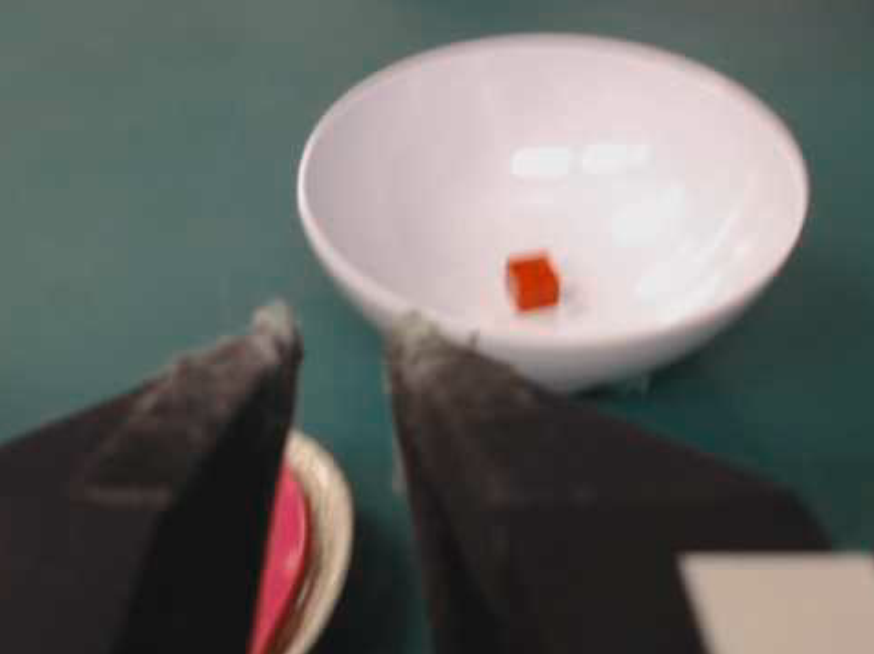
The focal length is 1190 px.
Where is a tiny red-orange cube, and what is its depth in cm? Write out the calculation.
Position in the image: (532, 277)
Opposite edges: (528, 255), (538, 308)
Size in pixels = √((538 - 528)² + (308 - 255)²) = 54 px
Actual size ≈ 1.8 cm
Distance from the camera = focal length × actual size / size in pixels = 1190 × 1.8 / 54 = 39.7 cm
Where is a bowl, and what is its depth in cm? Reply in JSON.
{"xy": [609, 156], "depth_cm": 43.4}
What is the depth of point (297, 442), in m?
0.345
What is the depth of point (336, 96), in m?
0.532
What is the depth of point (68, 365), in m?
0.412
